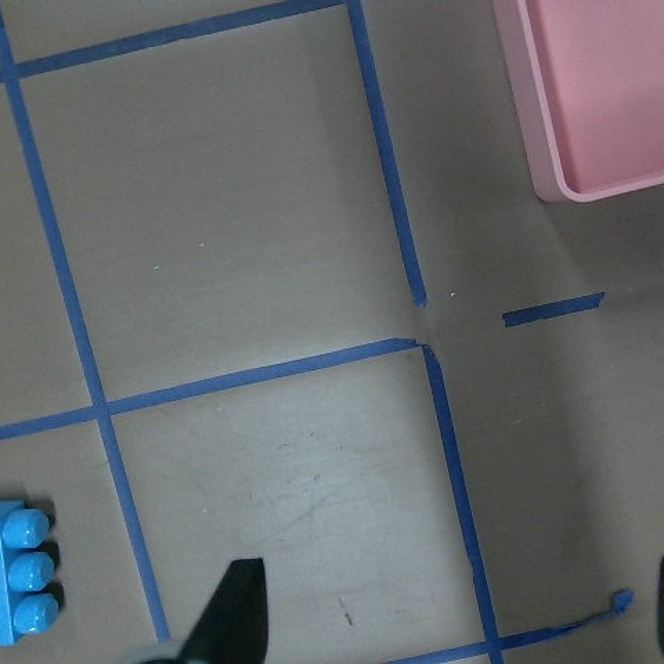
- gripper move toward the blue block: 0.302 metres to the left; 0.142 metres down; 0.278 metres forward
